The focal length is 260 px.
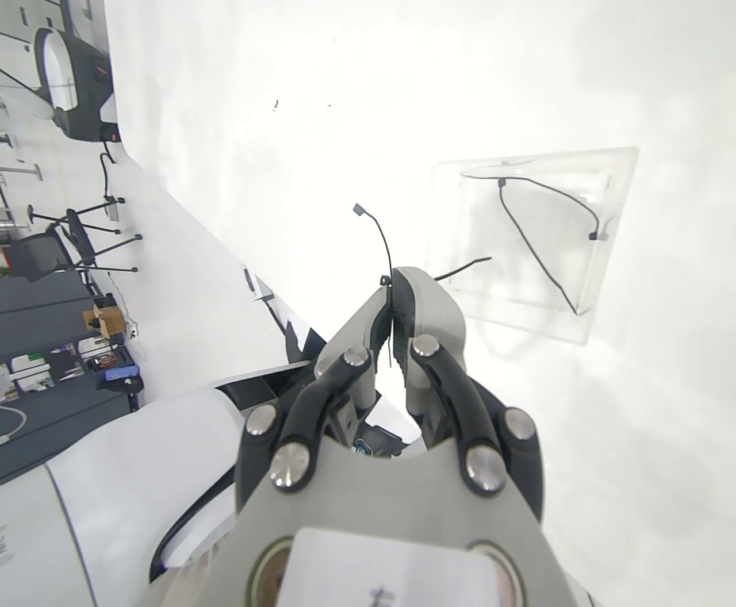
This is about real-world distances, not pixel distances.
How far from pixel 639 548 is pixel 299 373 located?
72.3 cm

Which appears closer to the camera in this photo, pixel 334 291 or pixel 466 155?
pixel 466 155

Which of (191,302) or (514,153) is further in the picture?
(191,302)

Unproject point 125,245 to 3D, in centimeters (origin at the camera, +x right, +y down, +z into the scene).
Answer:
(-289.7, -42.2, 280.6)

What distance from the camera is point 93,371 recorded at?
136.50 inches

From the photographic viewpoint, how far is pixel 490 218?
0.177m

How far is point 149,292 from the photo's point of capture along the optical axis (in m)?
2.803

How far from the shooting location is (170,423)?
16.27 inches

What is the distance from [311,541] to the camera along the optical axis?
45 mm

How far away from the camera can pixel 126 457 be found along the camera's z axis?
1.191ft

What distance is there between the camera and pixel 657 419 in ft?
0.498

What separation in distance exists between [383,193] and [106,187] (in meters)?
3.917

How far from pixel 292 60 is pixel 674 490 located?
0.434 m

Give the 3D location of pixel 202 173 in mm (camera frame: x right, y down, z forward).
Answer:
(-272, -160, 371)

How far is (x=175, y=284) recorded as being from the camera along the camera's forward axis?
2.391 metres

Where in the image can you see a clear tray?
(610,173)

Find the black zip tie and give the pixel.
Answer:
[359, 208]

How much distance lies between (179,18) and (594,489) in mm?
639

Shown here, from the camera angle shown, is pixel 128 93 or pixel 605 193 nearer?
pixel 605 193
